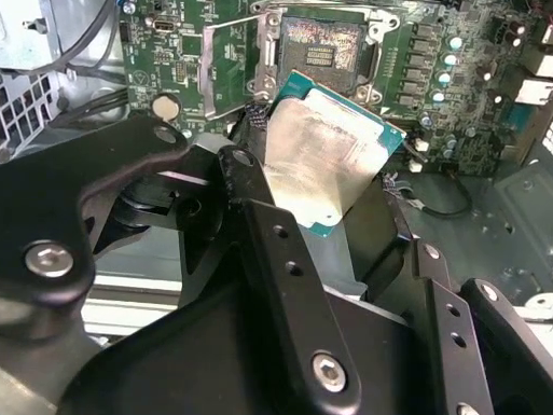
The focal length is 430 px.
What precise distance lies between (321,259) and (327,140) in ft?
0.478

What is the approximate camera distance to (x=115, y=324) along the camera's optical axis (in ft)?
0.873

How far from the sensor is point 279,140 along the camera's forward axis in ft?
0.461

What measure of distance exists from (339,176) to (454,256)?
177mm

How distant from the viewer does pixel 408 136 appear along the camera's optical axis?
0.335 meters

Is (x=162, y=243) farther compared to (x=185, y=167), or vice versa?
(x=162, y=243)

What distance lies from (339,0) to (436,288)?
0.238 meters

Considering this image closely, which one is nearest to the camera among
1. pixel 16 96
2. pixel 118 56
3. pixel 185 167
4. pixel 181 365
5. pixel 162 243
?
pixel 181 365

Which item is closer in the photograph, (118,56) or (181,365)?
(181,365)

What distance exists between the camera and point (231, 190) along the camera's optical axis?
0.323ft

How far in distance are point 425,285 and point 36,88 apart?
31.7 centimetres

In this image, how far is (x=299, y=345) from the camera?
0.210 ft

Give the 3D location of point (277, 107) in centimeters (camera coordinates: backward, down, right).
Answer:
(-13.4, -3.2, 0.0)

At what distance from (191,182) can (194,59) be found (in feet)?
0.755

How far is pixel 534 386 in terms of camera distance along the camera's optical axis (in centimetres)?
9.0

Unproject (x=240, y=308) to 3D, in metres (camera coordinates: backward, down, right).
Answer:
(-0.075, 0.018, -0.006)

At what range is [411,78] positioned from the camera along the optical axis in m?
0.309

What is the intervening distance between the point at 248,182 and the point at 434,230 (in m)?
0.240

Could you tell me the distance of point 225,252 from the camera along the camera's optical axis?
9.3 cm

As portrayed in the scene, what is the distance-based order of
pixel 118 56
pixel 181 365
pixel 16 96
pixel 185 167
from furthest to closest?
1. pixel 118 56
2. pixel 16 96
3. pixel 185 167
4. pixel 181 365

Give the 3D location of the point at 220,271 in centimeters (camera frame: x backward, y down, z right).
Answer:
(-9.4, 1.4, -1.2)

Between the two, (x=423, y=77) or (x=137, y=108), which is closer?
(x=423, y=77)

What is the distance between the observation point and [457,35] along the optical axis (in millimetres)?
288
